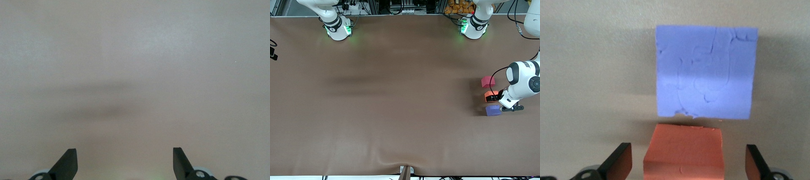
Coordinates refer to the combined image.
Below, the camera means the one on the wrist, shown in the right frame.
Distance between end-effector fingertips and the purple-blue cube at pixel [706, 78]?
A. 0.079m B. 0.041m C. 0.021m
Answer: A. 0.079m
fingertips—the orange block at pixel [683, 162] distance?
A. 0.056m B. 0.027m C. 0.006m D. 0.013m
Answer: B. 0.027m
